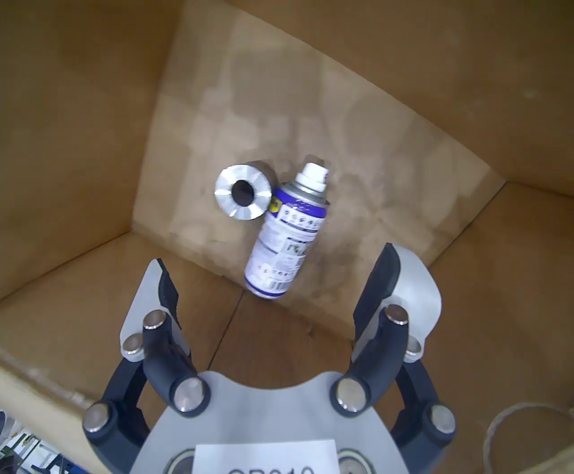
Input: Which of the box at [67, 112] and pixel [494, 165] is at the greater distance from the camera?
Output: pixel [494, 165]
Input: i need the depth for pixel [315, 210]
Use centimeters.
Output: 16.8 centimeters
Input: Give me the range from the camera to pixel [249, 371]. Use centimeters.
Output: 18.4 centimeters
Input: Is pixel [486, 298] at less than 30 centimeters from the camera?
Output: yes
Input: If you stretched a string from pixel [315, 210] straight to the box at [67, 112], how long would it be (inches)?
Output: 6.9 inches
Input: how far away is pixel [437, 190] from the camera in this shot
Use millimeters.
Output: 186 millimeters
